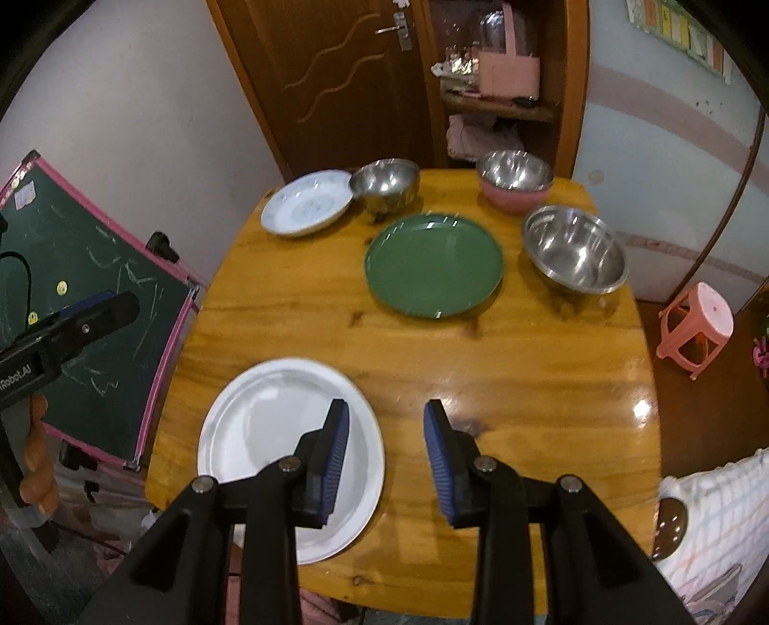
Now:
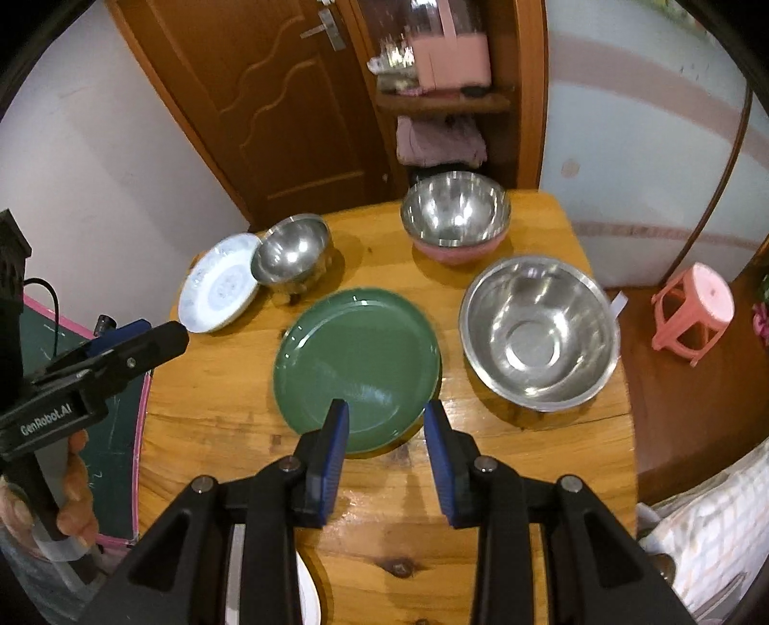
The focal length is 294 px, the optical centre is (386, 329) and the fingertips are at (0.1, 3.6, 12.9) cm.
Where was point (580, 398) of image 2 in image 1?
[608, 288]
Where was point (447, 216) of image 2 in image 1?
[507, 178]
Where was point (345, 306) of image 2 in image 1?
[428, 223]
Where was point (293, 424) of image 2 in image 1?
[380, 296]
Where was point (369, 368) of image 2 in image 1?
[446, 264]
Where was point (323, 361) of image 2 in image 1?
[408, 258]
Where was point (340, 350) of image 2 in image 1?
[423, 251]
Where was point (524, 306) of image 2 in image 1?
[562, 242]
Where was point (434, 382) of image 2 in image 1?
[499, 277]
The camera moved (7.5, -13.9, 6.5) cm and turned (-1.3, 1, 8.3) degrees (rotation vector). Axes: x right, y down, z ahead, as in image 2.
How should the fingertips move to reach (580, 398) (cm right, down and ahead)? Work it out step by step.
In image 1: (608, 288)
Lens distortion: too large to triangulate
Depth ≈ 19.2 cm
Right of the camera ≈ 15.4 cm
Down from the camera ≈ 5.4 cm
Offset = (right, down, depth) − fingertips = (15.4, 5.4, 19.2) − (0.1, 3.6, 12.9) = (15.3, 1.8, 6.3) cm
Between the fingers? no
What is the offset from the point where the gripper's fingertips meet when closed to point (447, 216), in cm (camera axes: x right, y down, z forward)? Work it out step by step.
In image 1: (507, 178)
Lens distortion: too large to triangulate
Depth ≈ 32.5 cm
Right of the camera ≈ 7.3 cm
Down from the camera ≈ -13.4 cm
Offset = (right, down, depth) − fingertips = (7.3, -13.4, 32.5) − (0.1, 3.6, 12.9) = (7.2, -17.0, 19.6) cm
Between the fingers? no
